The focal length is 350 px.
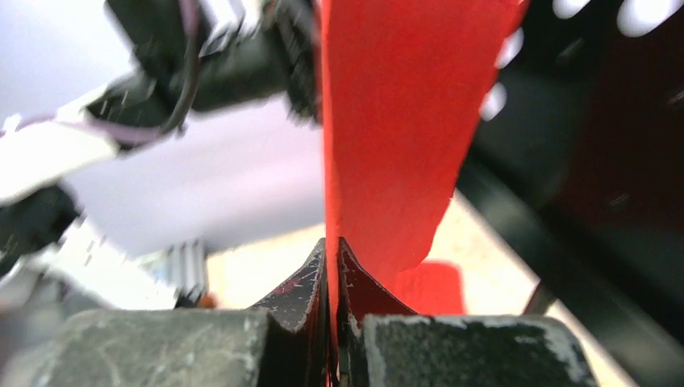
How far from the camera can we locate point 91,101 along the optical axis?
31.6cm

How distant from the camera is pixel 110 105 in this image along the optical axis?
0.31 metres

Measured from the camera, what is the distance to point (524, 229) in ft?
0.85

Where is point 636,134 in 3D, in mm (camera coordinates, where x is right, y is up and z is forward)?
(149, 31, 174)

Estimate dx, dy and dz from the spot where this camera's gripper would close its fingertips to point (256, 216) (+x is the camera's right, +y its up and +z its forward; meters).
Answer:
(-0.219, -0.033, 0.763)

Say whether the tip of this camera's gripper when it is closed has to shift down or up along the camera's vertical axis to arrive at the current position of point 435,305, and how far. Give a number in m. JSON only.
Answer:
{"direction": "down", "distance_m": 0.205}

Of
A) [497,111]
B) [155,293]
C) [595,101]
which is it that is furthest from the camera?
[155,293]

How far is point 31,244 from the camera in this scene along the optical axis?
0.41m

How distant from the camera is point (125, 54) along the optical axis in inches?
23.78

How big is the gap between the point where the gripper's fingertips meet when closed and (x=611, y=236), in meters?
0.17

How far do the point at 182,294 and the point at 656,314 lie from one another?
62.0 centimetres

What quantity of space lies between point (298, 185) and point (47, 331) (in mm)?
602

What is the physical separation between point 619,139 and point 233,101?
11.15 inches

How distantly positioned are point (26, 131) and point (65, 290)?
22.82 inches

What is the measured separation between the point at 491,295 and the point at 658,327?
0.58m

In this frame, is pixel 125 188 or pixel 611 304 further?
pixel 125 188

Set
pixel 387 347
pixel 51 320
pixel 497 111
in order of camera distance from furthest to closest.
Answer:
pixel 51 320
pixel 497 111
pixel 387 347

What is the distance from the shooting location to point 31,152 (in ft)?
1.16

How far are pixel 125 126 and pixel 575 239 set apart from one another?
0.38 m

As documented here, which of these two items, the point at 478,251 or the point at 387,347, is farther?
the point at 478,251

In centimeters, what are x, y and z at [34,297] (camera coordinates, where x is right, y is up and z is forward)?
(-66.1, -21.9, 74.0)

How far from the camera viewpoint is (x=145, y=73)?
30.7 cm

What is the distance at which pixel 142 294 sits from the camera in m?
0.53

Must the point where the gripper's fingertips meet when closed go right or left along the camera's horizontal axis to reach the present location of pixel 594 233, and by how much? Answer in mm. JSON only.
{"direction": "right", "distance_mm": 155}

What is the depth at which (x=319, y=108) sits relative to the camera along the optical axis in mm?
290

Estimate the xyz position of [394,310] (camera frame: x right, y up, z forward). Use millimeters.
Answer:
(11, -25, 77)

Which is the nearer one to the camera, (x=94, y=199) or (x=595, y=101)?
(x=595, y=101)
